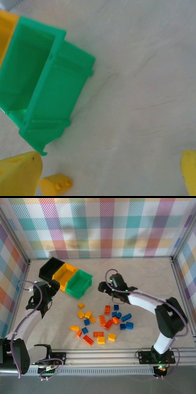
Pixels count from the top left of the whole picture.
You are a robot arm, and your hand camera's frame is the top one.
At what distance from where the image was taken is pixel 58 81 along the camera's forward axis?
8.57 inches

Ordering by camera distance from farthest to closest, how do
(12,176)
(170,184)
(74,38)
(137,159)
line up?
(74,38) > (137,159) > (170,184) > (12,176)

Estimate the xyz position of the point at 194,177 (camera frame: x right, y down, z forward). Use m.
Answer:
(0.048, 0.039, 0.076)

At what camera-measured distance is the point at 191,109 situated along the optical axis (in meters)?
0.16

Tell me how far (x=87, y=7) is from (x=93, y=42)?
2.91 inches

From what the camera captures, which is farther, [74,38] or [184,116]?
[74,38]

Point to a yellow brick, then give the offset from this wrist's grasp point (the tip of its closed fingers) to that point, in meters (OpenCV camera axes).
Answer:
(57, 184), offset (-0.065, 0.088, 0.139)

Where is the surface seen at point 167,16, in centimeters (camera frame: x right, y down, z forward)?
(8.7, -10.2, 19.4)

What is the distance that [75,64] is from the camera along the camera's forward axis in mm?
223

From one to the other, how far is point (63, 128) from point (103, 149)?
8.3 centimetres

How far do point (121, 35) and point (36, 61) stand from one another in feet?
0.52

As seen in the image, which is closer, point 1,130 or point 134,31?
point 134,31

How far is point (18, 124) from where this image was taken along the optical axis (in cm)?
26.6

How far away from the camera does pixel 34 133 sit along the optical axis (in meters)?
0.23

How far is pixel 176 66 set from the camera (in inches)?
7.05

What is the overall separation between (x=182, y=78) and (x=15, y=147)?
35.6 cm

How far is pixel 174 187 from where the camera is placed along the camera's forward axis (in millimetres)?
162

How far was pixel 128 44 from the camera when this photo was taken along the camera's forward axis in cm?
22.3
